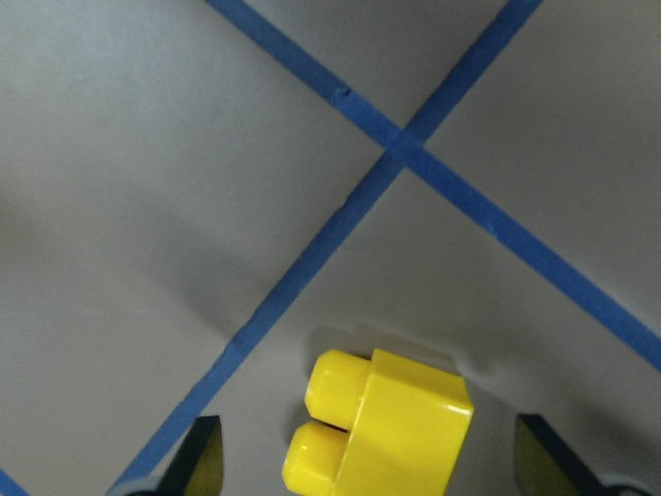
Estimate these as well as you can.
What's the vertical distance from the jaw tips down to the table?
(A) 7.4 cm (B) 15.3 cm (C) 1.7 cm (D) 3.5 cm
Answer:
(D) 3.5 cm
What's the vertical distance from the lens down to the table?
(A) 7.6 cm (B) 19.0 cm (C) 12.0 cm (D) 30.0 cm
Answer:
(B) 19.0 cm
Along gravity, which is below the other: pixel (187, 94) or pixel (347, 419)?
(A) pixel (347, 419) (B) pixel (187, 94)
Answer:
(B) pixel (187, 94)
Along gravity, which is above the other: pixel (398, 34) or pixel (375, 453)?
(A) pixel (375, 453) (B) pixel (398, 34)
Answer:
(A) pixel (375, 453)
